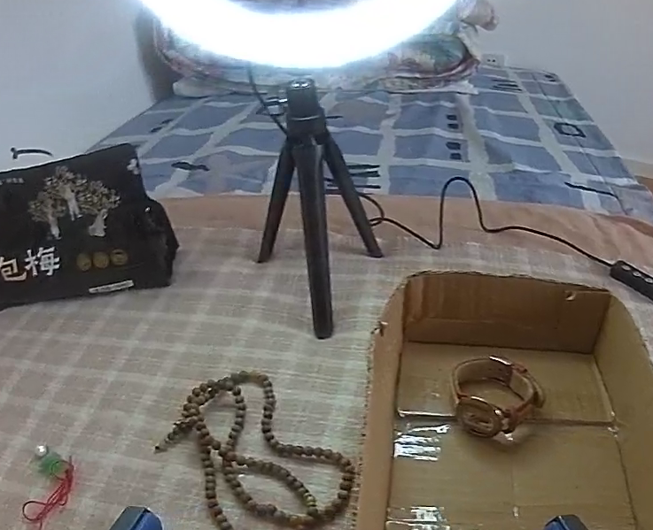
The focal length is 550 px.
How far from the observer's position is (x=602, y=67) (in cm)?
145.6

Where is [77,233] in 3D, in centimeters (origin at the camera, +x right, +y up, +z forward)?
(-23.7, 3.8, 48.5)

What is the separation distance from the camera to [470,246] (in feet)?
1.792

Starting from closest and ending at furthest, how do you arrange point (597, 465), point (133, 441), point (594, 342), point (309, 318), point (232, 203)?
point (597, 465), point (133, 441), point (594, 342), point (309, 318), point (232, 203)

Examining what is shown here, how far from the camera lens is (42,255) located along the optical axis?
492 mm

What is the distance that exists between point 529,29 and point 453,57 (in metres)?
0.537

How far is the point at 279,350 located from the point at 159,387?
3.88 inches

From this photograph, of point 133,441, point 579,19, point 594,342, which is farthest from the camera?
point 579,19

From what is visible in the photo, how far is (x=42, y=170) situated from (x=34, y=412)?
8.57 inches

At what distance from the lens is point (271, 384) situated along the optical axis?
0.393 meters

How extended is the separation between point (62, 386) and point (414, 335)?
11.33 inches

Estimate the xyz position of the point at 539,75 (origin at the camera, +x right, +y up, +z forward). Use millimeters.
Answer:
(590, 562, 1411)

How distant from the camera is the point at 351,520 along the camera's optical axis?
290 millimetres

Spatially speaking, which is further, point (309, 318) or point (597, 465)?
point (309, 318)

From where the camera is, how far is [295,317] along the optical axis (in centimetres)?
46.3

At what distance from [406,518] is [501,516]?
2.24 inches

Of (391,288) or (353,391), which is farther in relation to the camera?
(391,288)

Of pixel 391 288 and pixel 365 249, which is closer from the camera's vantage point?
pixel 391 288

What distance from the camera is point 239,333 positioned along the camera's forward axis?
1.467 feet

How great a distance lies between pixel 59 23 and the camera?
2.900 ft

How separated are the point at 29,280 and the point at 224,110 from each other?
2.334 feet

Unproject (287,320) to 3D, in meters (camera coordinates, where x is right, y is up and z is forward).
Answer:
(-0.033, -0.047, 0.461)

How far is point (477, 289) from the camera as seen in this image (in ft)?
1.276
